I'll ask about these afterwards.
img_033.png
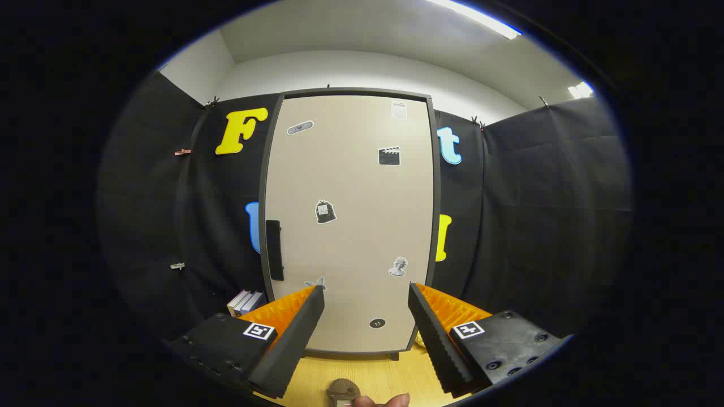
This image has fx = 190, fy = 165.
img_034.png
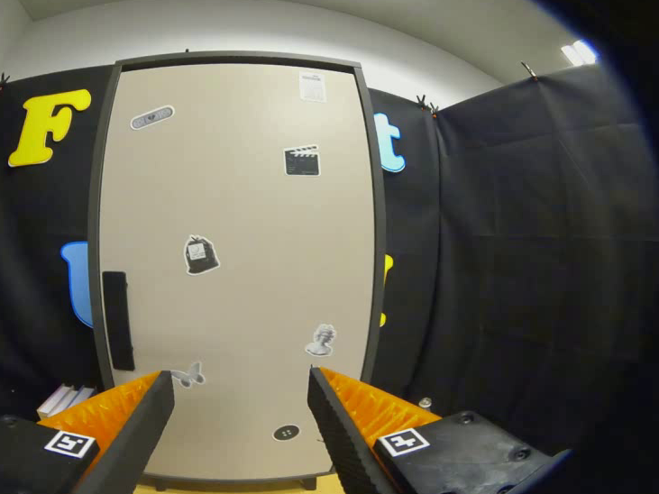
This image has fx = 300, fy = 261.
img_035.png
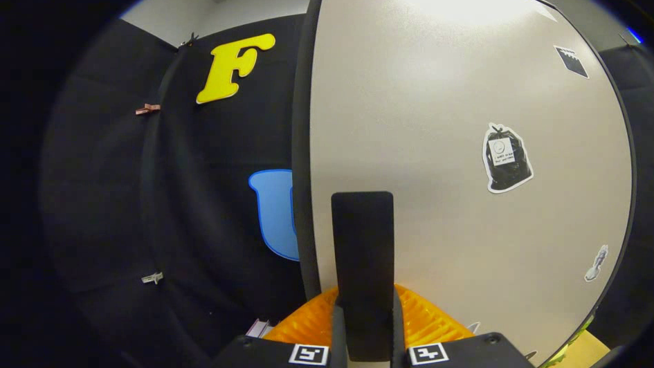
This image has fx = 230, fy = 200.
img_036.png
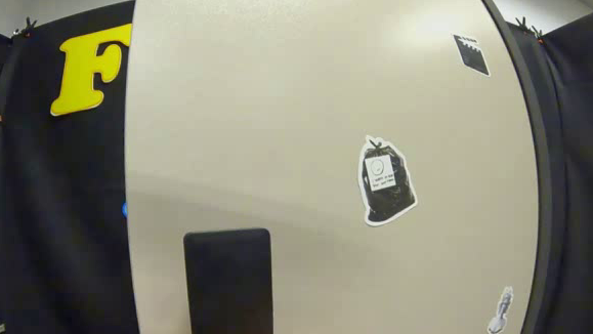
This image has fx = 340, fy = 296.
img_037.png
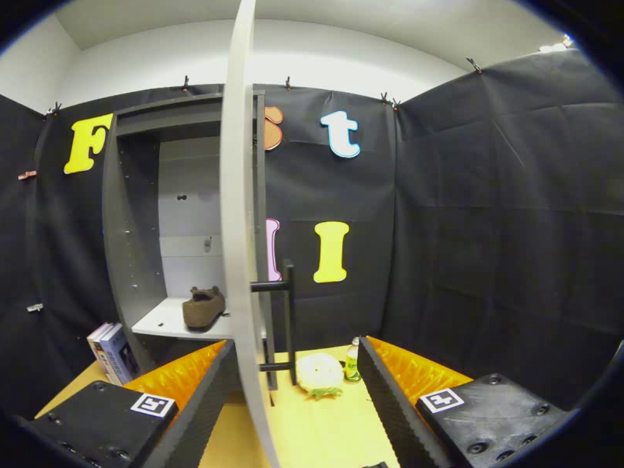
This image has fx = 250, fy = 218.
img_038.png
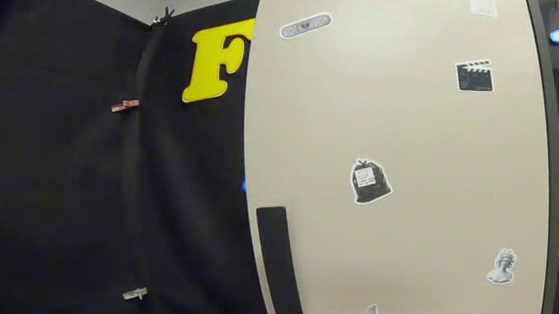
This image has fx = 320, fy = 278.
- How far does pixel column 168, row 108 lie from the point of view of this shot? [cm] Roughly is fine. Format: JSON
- {"value_cm": 91}
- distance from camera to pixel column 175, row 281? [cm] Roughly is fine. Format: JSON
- {"value_cm": 86}
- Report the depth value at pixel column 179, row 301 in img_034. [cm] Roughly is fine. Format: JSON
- {"value_cm": 32}
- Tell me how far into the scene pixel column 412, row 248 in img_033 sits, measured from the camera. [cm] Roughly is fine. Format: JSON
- {"value_cm": 37}
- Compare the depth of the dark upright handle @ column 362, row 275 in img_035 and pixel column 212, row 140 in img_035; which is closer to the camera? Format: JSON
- {"value": "dark upright handle @ column 362, row 275 in img_035"}
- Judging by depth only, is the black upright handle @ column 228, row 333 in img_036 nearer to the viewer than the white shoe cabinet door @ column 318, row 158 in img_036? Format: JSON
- {"value": true}
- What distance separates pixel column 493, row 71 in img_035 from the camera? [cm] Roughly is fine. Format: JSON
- {"value_cm": 12}
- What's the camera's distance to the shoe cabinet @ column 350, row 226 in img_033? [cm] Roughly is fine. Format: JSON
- {"value_cm": 36}
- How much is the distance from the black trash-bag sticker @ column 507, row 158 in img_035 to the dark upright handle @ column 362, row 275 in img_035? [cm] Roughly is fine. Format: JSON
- {"value_cm": 13}
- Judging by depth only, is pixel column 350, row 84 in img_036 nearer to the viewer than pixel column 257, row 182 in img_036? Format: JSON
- {"value": false}
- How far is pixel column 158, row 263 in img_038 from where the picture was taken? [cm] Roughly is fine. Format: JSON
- {"value_cm": 89}
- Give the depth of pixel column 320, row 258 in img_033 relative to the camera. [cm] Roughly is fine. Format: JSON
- {"value_cm": 36}
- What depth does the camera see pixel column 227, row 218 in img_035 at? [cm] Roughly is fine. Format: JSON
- {"value_cm": 66}
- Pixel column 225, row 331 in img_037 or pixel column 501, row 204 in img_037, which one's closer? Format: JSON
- {"value": "pixel column 225, row 331 in img_037"}
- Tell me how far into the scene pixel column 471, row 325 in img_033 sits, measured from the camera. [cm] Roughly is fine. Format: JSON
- {"value_cm": 6}
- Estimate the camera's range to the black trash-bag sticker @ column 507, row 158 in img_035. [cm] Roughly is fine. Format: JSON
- {"value_cm": 12}
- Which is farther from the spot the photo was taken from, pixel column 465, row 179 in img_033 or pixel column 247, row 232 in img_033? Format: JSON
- {"value": "pixel column 465, row 179 in img_033"}
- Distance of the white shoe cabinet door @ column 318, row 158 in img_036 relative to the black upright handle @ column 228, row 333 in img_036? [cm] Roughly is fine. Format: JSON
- {"value_cm": 10}
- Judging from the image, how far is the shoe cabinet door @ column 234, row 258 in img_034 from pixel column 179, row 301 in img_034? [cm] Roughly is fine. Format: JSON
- {"value_cm": 9}
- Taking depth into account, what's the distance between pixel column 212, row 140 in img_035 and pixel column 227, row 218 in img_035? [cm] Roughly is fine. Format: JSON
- {"value_cm": 29}
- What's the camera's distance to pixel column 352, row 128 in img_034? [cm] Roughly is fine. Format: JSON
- {"value_cm": 37}
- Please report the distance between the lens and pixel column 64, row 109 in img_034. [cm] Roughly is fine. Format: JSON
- {"value_cm": 56}
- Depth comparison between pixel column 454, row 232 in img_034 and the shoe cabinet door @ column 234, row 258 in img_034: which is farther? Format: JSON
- {"value": "pixel column 454, row 232 in img_034"}
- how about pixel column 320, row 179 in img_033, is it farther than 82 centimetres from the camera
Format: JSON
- {"value": false}
